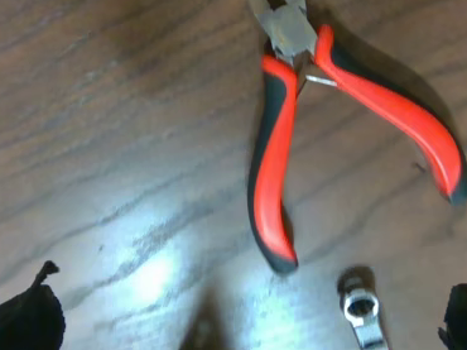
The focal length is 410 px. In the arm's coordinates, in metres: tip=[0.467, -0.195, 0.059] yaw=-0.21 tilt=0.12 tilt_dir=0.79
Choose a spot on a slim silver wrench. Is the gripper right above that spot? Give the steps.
Slim silver wrench: at (359, 302)
Going straight down, the gripper lands at: (239, 204)
Error right in the image ≈ 0.051 m
Error up in the image ≈ -0.045 m
Image right, in the arm's axes = (cos(yaw), sin(yaw)) = (cos(-0.21), sin(-0.21)) = (0.978, -0.208)
Image up, in the arm's axes = (-sin(yaw), cos(yaw)) = (0.208, 0.978)
Move = error right · image right + error up · image up = 0.051 · (0.978, -0.208) + (-0.045) · (0.208, 0.978) = (0.041, -0.055) m
Target = tip + move = (0.467, -0.195) + (0.041, -0.055) = (0.508, -0.250) m
Distance to move = √(0.041² + (-0.055)²) = 0.069 m
Lined up (within 0.02 m)? 0.069 ≥ 0.02, so no
